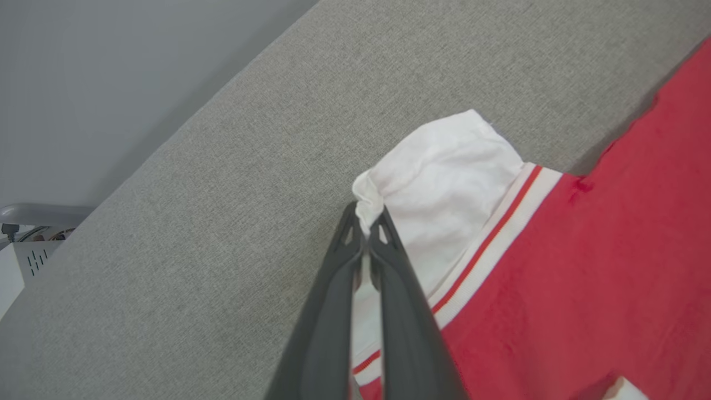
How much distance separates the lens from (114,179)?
470 mm

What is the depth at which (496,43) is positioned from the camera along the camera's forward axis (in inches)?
7.09

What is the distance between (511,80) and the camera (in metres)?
0.174

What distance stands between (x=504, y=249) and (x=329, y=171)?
0.115m

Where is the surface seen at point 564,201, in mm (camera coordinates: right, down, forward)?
(120, 7, 153)

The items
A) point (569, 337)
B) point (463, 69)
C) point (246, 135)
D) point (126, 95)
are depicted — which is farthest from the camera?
point (126, 95)

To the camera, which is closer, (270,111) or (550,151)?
(550,151)

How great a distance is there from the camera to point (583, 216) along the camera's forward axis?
6.03 inches

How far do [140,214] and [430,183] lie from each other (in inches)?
8.56

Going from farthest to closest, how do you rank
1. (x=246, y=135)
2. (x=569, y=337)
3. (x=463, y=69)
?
1. (x=246, y=135)
2. (x=463, y=69)
3. (x=569, y=337)

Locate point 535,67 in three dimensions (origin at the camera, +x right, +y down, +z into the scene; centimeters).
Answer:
(11.7, -8.0, 17.3)

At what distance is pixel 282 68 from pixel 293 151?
7.2cm

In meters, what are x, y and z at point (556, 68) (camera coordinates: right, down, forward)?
(0.130, -0.079, 0.171)

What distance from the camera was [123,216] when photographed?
0.210m

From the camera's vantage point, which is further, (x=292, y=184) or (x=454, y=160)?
(x=292, y=184)

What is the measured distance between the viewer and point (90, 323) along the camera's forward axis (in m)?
0.193

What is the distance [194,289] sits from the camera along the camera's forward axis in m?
0.181

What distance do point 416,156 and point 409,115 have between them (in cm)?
3.5

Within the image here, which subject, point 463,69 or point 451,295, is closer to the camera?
point 451,295

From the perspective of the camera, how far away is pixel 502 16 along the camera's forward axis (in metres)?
0.184

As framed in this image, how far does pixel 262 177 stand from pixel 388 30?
0.464ft

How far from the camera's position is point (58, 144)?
1.151ft

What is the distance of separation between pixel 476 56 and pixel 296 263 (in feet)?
0.596
